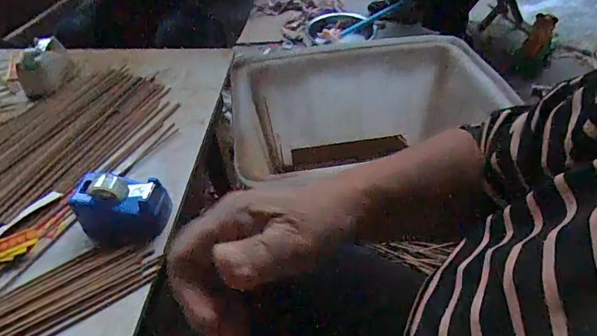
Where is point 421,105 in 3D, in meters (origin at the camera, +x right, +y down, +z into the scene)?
(0.332, -0.169, 1.099)

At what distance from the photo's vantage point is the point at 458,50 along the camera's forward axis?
3.363 ft

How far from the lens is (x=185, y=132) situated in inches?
24.03

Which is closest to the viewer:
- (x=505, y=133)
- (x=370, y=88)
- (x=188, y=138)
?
(x=505, y=133)

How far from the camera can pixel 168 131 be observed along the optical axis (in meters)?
0.601

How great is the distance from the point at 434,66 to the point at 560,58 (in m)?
0.726

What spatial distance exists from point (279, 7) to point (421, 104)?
975 millimetres

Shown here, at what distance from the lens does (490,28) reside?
60.90 inches

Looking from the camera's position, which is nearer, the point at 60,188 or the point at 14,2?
the point at 60,188

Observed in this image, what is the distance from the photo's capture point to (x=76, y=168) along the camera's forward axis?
1.841 feet

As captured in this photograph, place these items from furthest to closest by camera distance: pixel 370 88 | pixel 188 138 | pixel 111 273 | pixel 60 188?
1. pixel 370 88
2. pixel 188 138
3. pixel 60 188
4. pixel 111 273

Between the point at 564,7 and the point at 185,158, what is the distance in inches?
65.04

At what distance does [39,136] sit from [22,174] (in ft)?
0.257

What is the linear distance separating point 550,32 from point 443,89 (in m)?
0.590

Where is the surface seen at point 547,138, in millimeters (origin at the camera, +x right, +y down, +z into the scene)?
(157, -19, 259)

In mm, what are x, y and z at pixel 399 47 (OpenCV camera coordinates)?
(241, -288, 967)

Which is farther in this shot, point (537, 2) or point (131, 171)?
point (537, 2)

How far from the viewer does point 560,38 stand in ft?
4.686

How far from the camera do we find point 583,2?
62.93 inches

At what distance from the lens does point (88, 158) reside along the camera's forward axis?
57.8 cm

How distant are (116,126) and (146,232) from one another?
0.231 metres

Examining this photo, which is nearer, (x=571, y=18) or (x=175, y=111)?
(x=175, y=111)

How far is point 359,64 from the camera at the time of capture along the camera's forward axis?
3.199 ft
